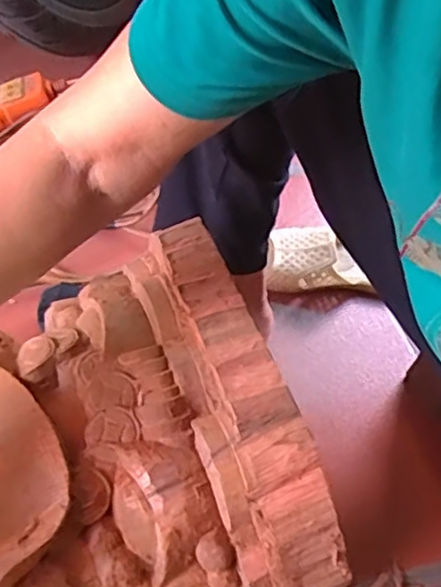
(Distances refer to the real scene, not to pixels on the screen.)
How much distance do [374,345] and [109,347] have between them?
366mm

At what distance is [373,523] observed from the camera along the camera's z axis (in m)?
0.619

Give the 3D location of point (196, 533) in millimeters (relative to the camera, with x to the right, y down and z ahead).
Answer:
(-16, 146, 398)

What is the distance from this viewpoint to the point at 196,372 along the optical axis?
44.0 cm

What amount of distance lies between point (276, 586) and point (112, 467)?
122 mm

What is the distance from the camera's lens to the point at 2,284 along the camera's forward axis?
34.6cm

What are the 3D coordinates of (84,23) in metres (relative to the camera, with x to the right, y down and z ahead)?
(-0.199, -0.394, 0.908)

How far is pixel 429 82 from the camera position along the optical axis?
25.1cm

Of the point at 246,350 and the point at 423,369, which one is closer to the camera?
the point at 246,350

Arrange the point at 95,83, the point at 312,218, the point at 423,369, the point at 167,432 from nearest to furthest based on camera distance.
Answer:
the point at 95,83 → the point at 167,432 → the point at 423,369 → the point at 312,218

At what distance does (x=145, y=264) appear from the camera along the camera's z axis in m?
0.522

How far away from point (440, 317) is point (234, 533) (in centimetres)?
17.8

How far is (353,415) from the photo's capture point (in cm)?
66.9

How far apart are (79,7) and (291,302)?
0.541 metres

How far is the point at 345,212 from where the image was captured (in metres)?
0.769

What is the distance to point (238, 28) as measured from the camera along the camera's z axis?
27.8 cm

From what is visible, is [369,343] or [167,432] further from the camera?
[369,343]

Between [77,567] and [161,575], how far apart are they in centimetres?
5.4

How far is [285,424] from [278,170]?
8.80 inches

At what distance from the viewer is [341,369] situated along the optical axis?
0.697m

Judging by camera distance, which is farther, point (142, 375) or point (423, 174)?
point (142, 375)

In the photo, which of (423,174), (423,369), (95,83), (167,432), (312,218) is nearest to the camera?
(423,174)

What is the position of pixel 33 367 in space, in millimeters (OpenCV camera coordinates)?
(-130, 51, 436)
